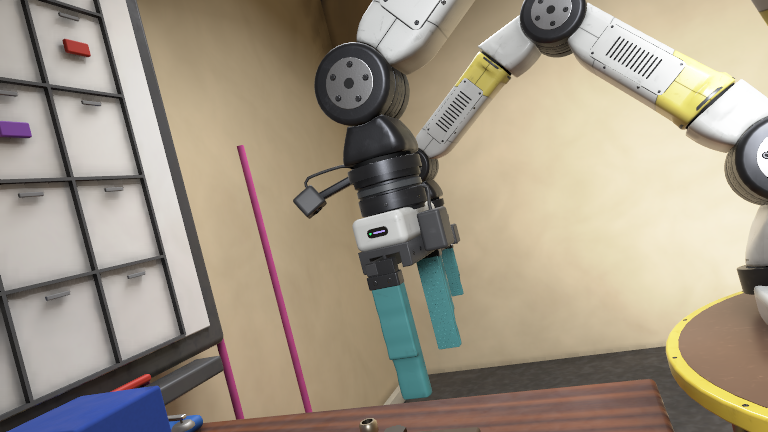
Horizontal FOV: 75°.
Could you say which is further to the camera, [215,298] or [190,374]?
[215,298]

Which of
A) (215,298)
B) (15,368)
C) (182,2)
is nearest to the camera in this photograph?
(15,368)

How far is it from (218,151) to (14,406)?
4.036 ft

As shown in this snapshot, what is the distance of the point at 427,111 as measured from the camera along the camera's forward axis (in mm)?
3257

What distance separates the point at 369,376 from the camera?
2.839m

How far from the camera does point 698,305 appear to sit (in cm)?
283.2

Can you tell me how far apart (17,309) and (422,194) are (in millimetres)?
1051

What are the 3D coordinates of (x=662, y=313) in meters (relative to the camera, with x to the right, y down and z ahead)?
(1.599, 0.560, 2.900)

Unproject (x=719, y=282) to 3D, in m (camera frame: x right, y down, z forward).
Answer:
(1.850, 0.367, 2.785)

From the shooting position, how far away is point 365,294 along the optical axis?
119.40 inches

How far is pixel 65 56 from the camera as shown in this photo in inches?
52.36

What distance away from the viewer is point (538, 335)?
3.156 meters

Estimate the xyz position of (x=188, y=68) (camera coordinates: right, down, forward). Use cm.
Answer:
(-78.1, -59.0, 201.8)

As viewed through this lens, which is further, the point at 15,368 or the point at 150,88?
the point at 150,88

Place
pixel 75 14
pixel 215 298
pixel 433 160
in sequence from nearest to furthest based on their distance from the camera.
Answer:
1. pixel 433 160
2. pixel 75 14
3. pixel 215 298

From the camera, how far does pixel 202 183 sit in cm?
194.0

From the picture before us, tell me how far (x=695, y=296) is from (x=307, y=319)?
84.86 inches

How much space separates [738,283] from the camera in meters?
2.754

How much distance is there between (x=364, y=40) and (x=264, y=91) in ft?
7.206

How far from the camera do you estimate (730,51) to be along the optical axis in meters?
2.660

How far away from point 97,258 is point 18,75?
471 mm

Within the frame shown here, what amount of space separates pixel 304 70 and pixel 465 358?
82.36 inches

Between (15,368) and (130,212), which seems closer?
(15,368)
